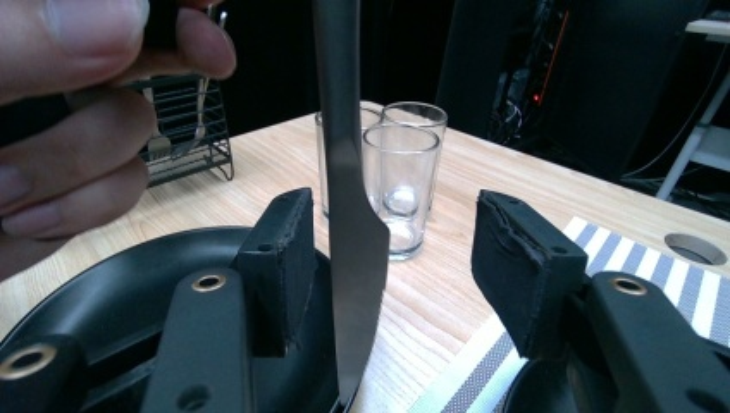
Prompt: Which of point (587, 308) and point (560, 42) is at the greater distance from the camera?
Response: Point (560, 42), it's more distant.

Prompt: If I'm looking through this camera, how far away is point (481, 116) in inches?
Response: 61.6 inches or so.

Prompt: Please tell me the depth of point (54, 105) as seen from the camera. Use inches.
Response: The depth is 4.0 inches.

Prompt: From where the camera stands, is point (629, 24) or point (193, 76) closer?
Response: Point (193, 76), it seems.

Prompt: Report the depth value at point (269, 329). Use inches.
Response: The depth is 3.0 inches.

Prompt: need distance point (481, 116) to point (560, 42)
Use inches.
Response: About 23.5 inches, straight-line.

